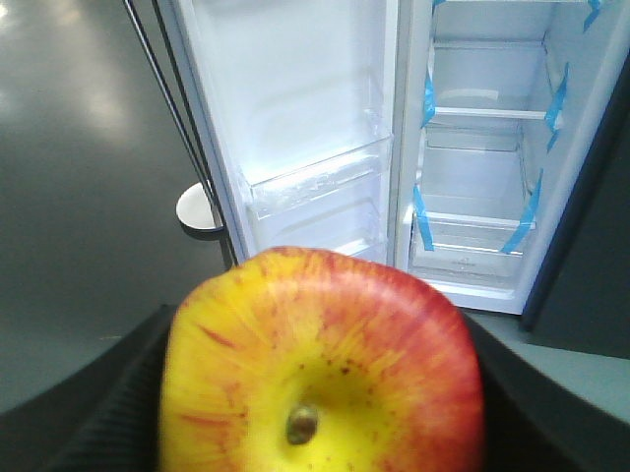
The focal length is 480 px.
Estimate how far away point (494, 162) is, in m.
1.460
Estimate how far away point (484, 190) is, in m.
1.540
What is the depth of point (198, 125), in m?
0.761
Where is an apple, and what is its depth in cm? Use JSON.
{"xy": [321, 363], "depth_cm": 8.8}
